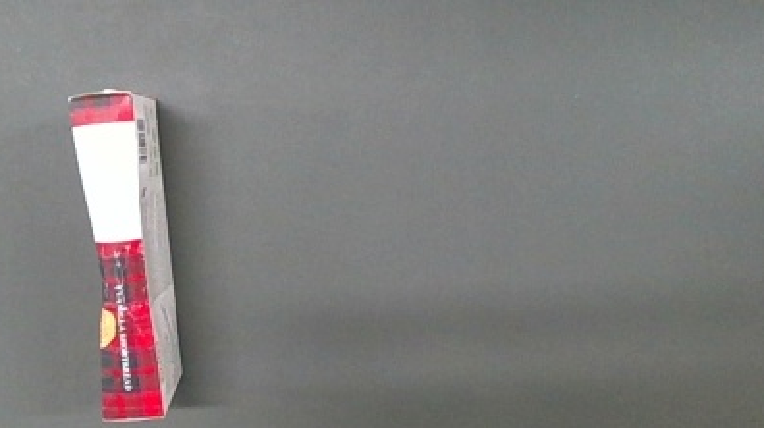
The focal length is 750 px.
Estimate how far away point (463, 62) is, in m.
0.513
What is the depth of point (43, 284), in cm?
54.0
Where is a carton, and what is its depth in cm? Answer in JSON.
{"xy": [126, 257], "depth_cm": 46.9}
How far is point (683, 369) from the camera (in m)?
0.553
